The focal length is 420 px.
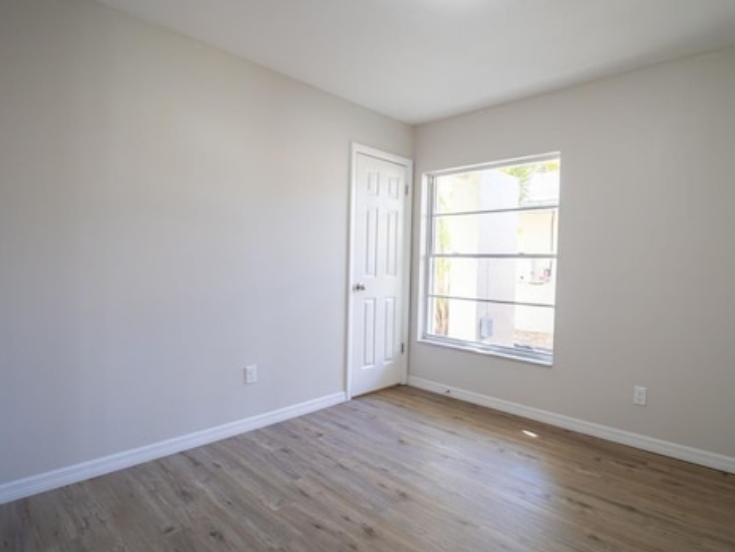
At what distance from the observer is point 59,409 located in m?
2.48

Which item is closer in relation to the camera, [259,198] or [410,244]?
[259,198]

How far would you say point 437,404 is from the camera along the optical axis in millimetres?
3650

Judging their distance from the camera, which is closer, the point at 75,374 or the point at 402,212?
the point at 75,374

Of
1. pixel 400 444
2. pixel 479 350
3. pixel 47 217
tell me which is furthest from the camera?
pixel 479 350

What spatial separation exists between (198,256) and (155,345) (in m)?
0.60

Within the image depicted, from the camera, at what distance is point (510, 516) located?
6.59 ft

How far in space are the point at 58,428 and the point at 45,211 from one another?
3.72ft

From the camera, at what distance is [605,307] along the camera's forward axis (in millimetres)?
2835

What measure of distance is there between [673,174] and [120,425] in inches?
146

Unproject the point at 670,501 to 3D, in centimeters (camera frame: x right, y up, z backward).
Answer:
(160, -119, -204)

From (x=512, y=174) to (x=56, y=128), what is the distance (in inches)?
121

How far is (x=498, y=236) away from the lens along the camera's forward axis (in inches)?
145

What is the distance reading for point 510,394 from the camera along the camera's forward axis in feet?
11.1

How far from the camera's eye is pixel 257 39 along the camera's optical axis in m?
2.77

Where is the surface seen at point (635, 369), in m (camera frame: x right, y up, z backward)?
(1.84, -0.64, -2.68)

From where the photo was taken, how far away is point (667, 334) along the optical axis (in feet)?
8.34

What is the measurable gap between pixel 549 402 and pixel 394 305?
1.68m

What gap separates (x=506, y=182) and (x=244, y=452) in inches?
117

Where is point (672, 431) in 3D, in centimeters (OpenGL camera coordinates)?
(199, -101, -252)

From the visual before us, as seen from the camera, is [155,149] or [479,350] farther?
[479,350]

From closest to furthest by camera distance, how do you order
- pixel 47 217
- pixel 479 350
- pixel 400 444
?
pixel 47 217, pixel 400 444, pixel 479 350

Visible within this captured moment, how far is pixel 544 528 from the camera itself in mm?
1890
